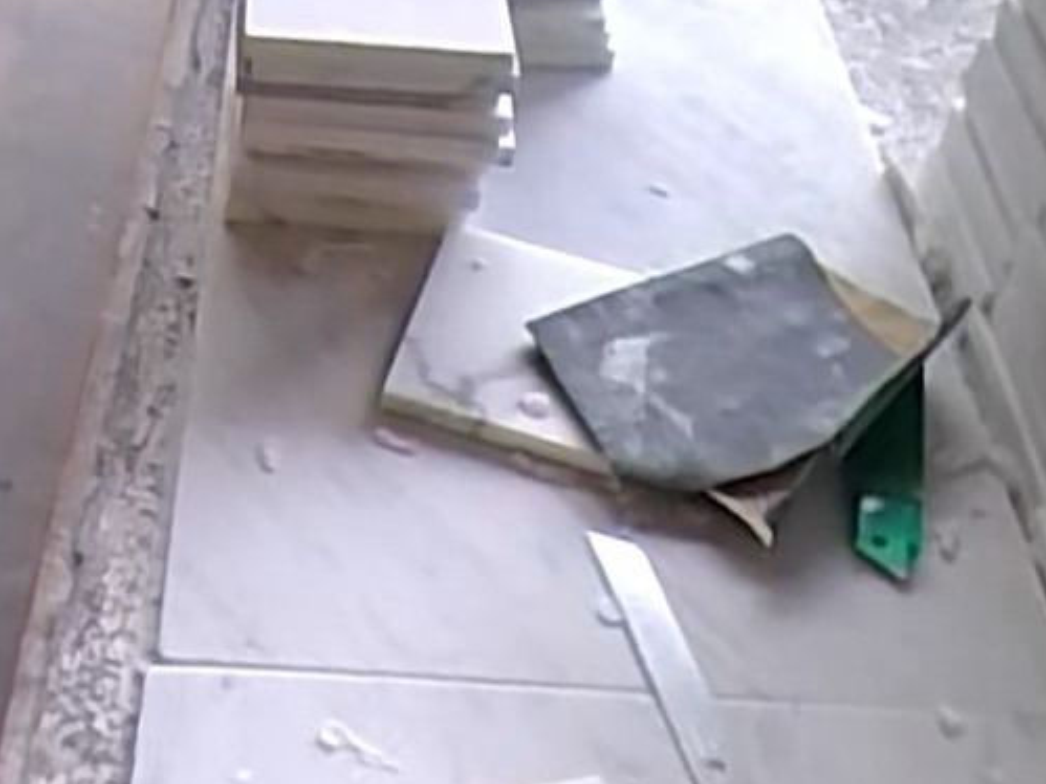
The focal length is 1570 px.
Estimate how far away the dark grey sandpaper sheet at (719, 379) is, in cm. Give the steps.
Edge pixels: (601, 454), (903, 348)
Actual size ≈ 12.2 cm
Size in the image = sqrt((903 - 601)^2 + (454 - 348)^2) = 320 px
Depth = focal length * actual size / size in the image = 1570 * 12.2 / 320 = 59.9 cm
